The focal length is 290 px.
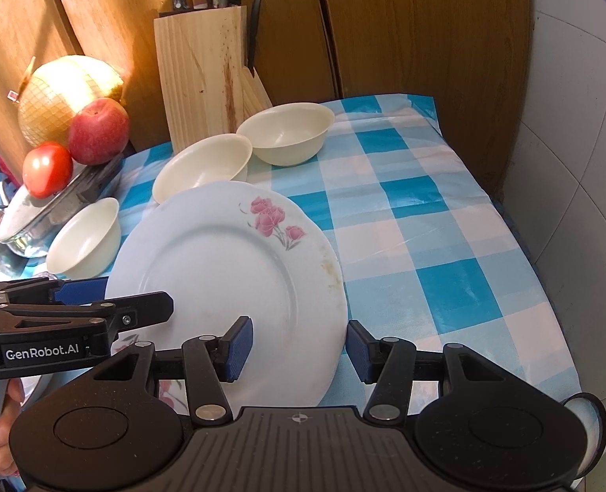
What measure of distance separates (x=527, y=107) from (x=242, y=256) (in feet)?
1.943

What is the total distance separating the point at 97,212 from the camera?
0.296m

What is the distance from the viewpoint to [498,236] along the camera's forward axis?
0.217 meters

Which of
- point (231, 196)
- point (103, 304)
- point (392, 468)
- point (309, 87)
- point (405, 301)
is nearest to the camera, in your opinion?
point (392, 468)

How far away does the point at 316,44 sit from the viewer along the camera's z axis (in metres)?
0.355

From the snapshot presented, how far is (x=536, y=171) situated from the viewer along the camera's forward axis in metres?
0.431

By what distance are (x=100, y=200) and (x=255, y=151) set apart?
0.663 ft

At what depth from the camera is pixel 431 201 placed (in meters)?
0.258

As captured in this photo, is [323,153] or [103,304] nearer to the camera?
[103,304]

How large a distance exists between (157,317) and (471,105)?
0.554 meters

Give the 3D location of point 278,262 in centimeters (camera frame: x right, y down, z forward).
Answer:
(-1.3, 0.9, 15.5)

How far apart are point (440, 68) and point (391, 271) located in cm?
37.8

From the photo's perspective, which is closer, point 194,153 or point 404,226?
point 404,226

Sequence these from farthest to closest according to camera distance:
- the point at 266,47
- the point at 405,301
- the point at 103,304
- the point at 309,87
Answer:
the point at 309,87, the point at 266,47, the point at 405,301, the point at 103,304

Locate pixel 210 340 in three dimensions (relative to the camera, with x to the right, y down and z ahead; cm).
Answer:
(-3.3, 3.3, 9.7)

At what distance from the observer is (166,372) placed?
0.264ft

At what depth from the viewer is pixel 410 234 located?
9.30 inches

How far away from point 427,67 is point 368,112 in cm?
13.6

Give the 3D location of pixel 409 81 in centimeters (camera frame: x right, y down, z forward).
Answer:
(17.0, -26.4, 39.6)

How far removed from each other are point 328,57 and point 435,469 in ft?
1.524

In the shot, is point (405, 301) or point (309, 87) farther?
point (309, 87)

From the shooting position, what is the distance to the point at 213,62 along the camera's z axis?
298 millimetres

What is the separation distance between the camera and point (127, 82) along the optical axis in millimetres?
355
